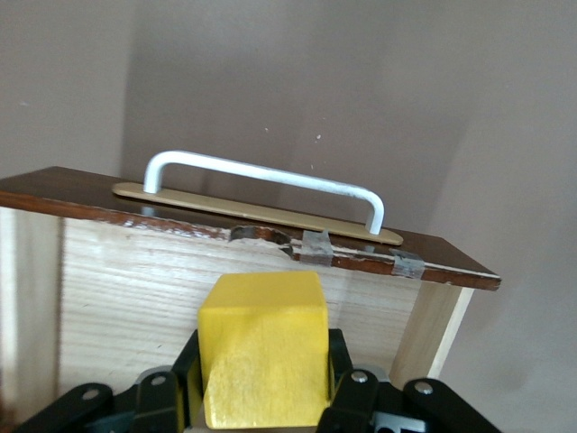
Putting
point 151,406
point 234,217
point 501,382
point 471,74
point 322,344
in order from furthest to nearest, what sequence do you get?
point 501,382 → point 471,74 → point 234,217 → point 322,344 → point 151,406

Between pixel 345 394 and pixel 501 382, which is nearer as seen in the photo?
pixel 345 394

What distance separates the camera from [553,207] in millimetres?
422

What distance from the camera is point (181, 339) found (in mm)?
306

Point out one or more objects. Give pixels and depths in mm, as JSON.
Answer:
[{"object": "handle", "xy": [266, 177], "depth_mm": 237}, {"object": "yellow block", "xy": [262, 353], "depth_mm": 132}]

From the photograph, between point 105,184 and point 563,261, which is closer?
point 105,184

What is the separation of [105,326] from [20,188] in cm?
14.8

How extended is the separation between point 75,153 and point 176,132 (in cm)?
10.7

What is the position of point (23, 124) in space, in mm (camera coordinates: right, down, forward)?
(-264, -93, 342)

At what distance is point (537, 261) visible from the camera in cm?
44.9

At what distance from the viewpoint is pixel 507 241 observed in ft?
1.426

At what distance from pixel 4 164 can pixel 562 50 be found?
1.913ft

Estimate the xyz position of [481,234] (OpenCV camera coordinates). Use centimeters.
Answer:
(23.6, 2.1, 42.8)

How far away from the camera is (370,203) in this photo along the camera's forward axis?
0.824 ft

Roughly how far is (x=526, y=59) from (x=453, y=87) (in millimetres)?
78

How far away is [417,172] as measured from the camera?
39.2 centimetres

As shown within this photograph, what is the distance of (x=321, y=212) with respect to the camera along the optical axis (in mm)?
401

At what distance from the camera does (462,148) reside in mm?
386
